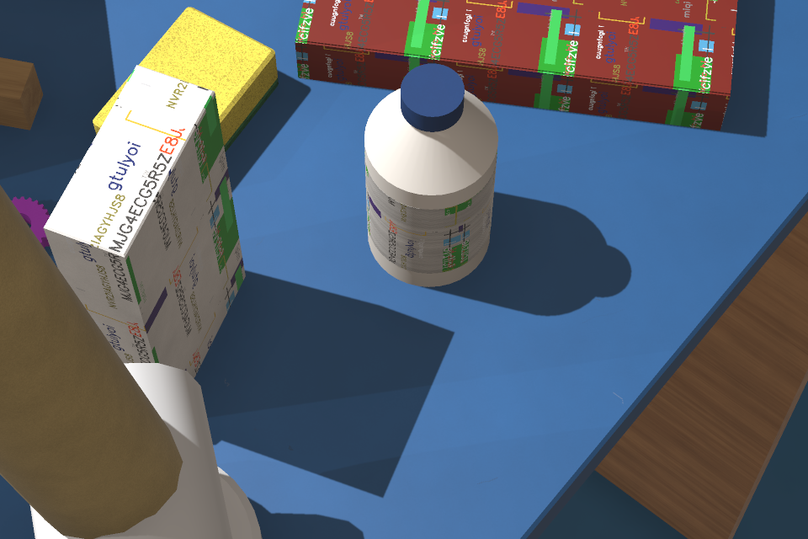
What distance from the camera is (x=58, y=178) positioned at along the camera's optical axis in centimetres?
96.8

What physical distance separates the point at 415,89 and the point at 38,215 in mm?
236

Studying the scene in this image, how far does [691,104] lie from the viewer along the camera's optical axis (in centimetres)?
96.4

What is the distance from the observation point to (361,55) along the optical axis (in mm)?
970

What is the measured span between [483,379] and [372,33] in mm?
203

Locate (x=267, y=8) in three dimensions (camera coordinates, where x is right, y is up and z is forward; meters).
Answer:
(-0.078, 0.149, 1.022)

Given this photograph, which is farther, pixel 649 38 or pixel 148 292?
pixel 649 38

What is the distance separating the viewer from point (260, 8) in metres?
1.022

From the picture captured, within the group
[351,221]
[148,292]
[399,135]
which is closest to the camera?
[148,292]

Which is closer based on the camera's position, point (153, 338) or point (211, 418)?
point (153, 338)

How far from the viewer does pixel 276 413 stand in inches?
35.51

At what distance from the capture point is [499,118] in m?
0.986

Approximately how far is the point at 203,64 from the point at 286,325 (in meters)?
0.153

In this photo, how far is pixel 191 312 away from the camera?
866mm

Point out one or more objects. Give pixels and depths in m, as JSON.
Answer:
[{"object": "box", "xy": [153, 224], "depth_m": 0.767}]

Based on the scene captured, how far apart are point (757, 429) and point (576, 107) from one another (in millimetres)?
635

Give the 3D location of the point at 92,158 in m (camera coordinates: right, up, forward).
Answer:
(-0.135, 0.048, 0.769)

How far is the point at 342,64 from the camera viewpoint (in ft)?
3.218
